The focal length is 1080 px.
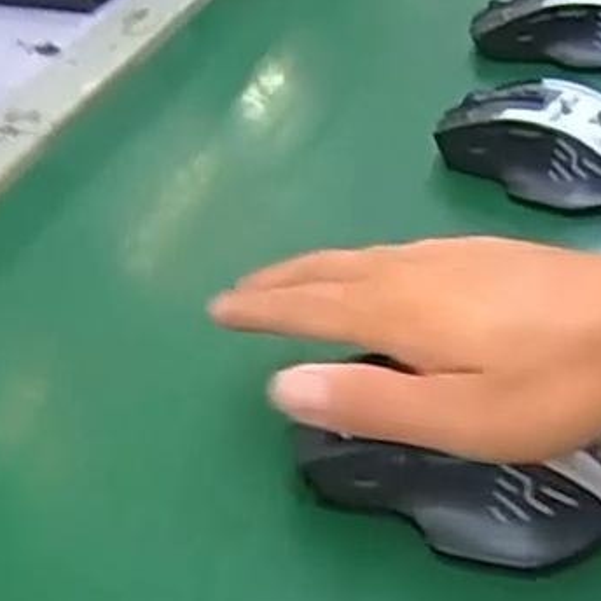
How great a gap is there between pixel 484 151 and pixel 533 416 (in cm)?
23.9

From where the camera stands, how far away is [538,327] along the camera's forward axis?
30.0cm

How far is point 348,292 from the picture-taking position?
13.56 inches

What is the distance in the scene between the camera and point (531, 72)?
0.628 m

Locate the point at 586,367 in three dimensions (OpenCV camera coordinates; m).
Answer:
(0.080, 0.019, 0.297)

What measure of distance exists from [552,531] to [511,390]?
5.6cm

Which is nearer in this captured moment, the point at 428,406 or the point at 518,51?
the point at 428,406

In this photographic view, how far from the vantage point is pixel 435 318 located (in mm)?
316

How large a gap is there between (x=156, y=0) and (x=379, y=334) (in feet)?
1.631

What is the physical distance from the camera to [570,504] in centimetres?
32.8

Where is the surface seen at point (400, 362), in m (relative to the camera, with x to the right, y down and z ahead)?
(0.030, 0.019, 0.324)

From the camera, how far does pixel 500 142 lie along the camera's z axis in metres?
0.505

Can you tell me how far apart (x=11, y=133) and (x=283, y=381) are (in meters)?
0.346

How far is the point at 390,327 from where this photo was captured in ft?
1.075

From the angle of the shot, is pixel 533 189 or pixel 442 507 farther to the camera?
pixel 533 189

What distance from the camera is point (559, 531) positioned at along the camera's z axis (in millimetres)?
327

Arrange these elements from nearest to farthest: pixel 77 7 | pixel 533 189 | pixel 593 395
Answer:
1. pixel 593 395
2. pixel 533 189
3. pixel 77 7

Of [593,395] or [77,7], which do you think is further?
[77,7]

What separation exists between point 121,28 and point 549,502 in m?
0.507

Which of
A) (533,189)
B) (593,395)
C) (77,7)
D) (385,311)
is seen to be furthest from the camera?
(77,7)

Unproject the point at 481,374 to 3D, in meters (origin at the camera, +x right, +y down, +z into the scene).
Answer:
(0.051, 0.021, 0.302)

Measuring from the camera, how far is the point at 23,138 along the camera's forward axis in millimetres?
614
